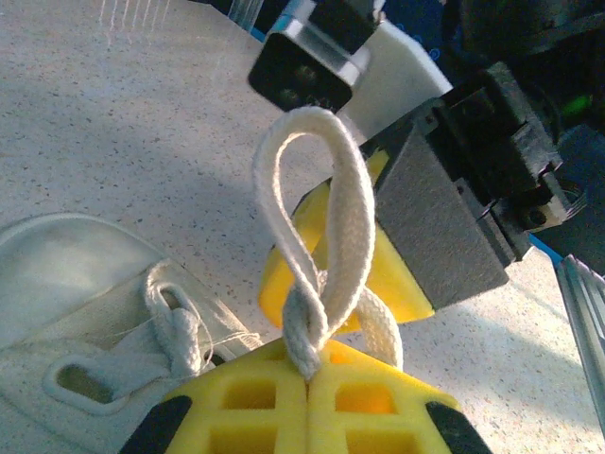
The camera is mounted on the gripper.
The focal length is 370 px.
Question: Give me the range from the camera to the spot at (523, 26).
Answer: 15.7 cm from the camera.

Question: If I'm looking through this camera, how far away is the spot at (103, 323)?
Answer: Looks like 11.4 cm.

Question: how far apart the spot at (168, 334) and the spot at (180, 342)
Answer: I get 0.6 cm.

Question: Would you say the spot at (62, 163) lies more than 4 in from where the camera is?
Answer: Yes.

